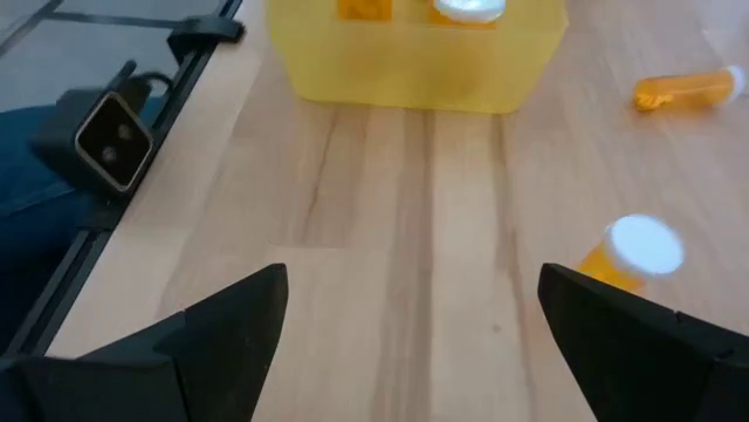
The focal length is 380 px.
In the gripper frame, the vertical correction needed to align with the bottle at column 706, row 89 is 4.4cm up.
Along the camera's viewing axis, the bottle at column 706, row 89 is 26.5cm out.
Along the gripper's pointing direction, the white cap at column 644, row 244 lies ahead of the fingertips by 3.6cm.
Relative to the jaws, the side-to-side position of the white cap at column 644, row 244 is 9.3cm right.
In this image, the bottle at column 706, row 89 sits on the gripper's right.
